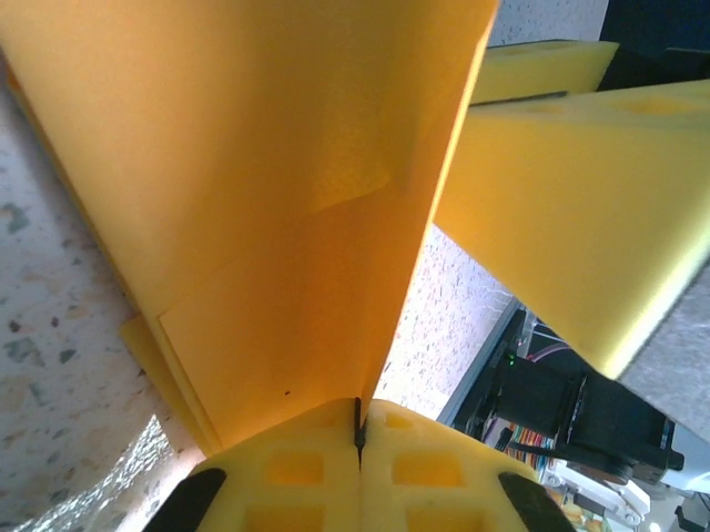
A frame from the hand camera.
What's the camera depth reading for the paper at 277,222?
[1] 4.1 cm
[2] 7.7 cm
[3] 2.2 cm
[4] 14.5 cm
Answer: [2]
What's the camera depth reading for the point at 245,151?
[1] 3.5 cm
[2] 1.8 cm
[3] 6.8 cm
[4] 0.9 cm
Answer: [3]
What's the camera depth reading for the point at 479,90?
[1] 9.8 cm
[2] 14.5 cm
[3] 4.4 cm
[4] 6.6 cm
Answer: [1]
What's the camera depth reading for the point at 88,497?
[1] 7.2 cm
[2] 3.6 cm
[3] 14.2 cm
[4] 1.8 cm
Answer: [1]
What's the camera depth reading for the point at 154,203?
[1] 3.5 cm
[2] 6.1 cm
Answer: [2]
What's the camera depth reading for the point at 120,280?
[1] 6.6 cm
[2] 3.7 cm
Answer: [1]
